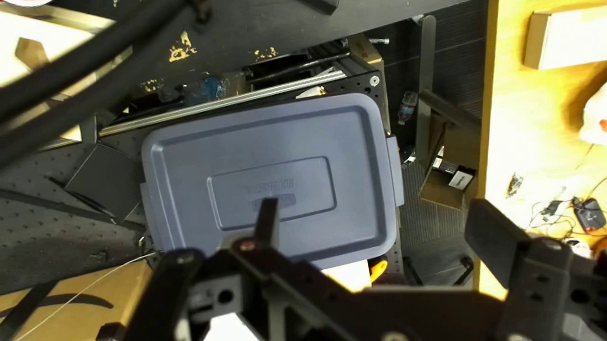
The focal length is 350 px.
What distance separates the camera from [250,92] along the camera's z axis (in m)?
0.568

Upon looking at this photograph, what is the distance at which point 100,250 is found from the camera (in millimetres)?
618

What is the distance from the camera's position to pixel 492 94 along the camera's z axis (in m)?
0.655

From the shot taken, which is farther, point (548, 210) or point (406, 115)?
point (406, 115)

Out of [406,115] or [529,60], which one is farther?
[406,115]

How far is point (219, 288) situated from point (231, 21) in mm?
526

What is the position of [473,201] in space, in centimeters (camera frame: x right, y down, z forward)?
(7.3, 1.4, 15.3)

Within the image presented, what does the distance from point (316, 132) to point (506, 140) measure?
43.4 centimetres

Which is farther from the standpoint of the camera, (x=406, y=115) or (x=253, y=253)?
(x=406, y=115)

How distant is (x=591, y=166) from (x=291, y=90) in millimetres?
684

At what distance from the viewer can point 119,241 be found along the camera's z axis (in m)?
0.613

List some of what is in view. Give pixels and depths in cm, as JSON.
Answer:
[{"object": "blue lid", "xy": [270, 137], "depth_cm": 51.3}]

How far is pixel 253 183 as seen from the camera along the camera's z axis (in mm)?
538

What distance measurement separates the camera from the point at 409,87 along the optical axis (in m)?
1.427

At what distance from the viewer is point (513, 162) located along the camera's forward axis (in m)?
0.730

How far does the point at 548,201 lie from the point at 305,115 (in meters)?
0.636

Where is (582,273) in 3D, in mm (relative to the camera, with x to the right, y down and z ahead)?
(88, 33, 111)

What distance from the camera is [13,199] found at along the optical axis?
55.3cm
